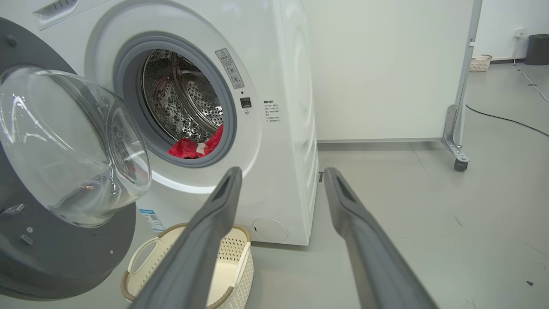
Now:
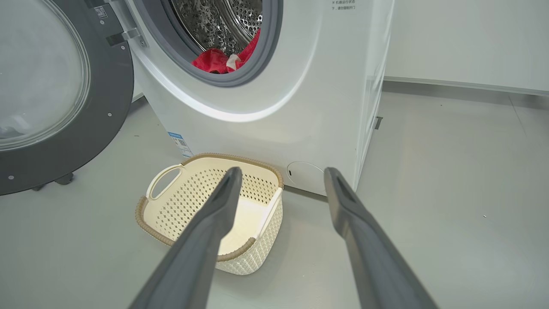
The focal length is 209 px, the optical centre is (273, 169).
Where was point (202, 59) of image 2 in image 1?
[176, 148]
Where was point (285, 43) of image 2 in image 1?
[240, 139]
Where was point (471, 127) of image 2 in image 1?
[388, 171]
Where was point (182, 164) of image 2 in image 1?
[159, 236]
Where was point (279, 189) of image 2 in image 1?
[247, 244]
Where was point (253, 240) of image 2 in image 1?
[231, 288]
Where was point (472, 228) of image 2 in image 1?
[400, 249]
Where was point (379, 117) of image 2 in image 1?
[321, 172]
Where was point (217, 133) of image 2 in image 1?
[190, 204]
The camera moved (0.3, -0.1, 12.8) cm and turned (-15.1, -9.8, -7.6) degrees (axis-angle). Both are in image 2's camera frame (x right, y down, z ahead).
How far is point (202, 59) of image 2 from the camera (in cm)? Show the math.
Match in image 1: (176, 148)
Lens distortion: small
With the camera's turn undone = (176, 148) rotated by (15.1, 9.8, 7.6) degrees = (219, 82)
Disparity in y = 82 - 59 = 23 px
Pixels from centre = 82 - 169 = -87 px
Depth = (focal length * move down - pixels from centre * move ahead) / disparity = (209 * (-0.1) - (-87) * 12.8) / 23 = (-20.9 - (-1113.6)) / 23 = 1092.7 / 23 = 47.5 cm
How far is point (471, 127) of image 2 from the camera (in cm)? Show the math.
Match in image 1: (388, 171)
Lens distortion: too large to triangulate
Estimated depth ≈ 67.6 cm
